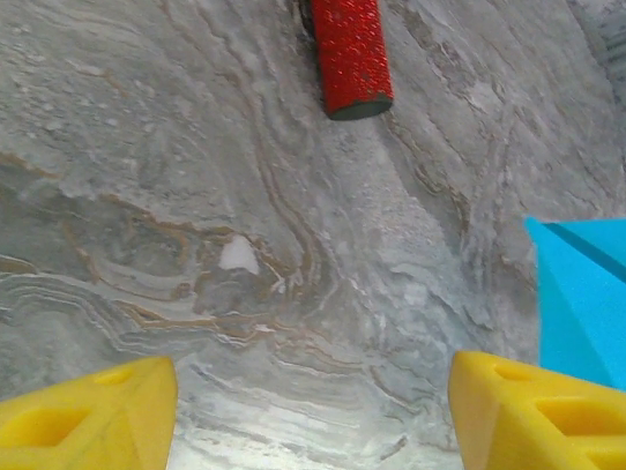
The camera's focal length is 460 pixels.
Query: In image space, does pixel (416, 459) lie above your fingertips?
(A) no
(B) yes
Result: (A) no
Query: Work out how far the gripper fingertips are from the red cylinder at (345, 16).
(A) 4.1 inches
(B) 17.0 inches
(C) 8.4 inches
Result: (C) 8.4 inches
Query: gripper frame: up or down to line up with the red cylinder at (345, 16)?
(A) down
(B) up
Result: (B) up
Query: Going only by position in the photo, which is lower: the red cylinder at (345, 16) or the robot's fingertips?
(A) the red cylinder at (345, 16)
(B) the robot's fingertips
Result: (B) the robot's fingertips
